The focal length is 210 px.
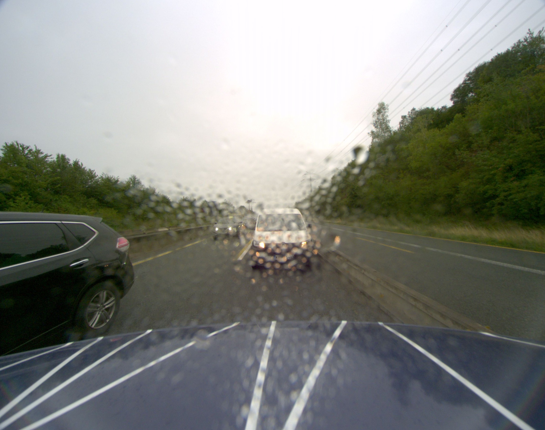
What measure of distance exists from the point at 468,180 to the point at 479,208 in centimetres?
384

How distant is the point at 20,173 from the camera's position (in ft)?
88.6

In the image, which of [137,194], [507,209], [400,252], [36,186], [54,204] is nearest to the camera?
[400,252]

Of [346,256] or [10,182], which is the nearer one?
[346,256]

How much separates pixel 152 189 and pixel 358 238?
58.8m

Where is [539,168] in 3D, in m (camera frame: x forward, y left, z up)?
(10.63, -13.81, 2.39)

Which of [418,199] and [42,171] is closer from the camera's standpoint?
[418,199]

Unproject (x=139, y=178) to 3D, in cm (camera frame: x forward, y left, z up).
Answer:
(5096, 3232, 886)

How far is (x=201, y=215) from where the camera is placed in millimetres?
79168

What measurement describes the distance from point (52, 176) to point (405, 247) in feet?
170

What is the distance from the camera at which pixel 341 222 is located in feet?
98.5

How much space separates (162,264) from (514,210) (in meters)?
17.4

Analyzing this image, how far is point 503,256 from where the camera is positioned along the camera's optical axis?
7132 millimetres

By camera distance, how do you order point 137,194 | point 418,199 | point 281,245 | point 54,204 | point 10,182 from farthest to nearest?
point 137,194, point 54,204, point 10,182, point 418,199, point 281,245

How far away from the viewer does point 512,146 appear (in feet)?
38.4

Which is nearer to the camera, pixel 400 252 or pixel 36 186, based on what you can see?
pixel 400 252

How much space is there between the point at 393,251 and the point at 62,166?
48728 mm

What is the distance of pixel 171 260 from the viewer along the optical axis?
8455mm

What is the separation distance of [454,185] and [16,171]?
1868 inches

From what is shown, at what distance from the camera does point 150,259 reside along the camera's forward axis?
29.1 ft

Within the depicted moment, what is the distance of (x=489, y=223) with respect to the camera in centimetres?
1216

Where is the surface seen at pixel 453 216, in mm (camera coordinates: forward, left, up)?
(15000, -13221, -148)

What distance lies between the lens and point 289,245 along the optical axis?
5547mm
